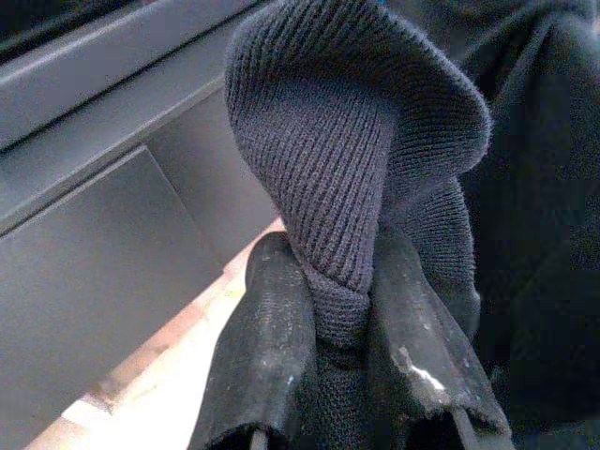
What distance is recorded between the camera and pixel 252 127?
71 millimetres

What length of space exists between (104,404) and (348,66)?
3.117 feet

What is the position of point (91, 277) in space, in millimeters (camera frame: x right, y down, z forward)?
(-301, 77, 532)

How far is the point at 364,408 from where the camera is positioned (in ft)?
0.231

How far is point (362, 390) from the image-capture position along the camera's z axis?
0.231 ft

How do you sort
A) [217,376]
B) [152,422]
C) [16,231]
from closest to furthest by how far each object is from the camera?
1. [217,376]
2. [16,231]
3. [152,422]

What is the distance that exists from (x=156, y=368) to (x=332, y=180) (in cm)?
90.9

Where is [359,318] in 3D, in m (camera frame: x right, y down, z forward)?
(0.010, 0.017, 0.068)

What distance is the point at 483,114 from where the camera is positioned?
74mm

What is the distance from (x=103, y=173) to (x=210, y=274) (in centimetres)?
28.0

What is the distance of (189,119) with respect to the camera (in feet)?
1.783

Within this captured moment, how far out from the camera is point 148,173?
52.7 cm

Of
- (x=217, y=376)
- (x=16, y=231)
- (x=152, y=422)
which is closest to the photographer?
(x=217, y=376)

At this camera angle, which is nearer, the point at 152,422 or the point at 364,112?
the point at 364,112

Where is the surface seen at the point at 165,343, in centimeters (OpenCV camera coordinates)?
(-32.5, 28.1, 88.2)

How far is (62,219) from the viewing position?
1.548 ft

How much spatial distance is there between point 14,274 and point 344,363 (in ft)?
1.748

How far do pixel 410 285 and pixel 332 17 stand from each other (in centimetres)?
4.7

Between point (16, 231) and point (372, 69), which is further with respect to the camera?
point (16, 231)

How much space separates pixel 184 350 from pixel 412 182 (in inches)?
34.88

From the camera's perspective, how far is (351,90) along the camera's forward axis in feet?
0.234

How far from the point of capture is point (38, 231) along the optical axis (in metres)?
0.457

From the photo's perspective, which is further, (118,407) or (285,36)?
(118,407)
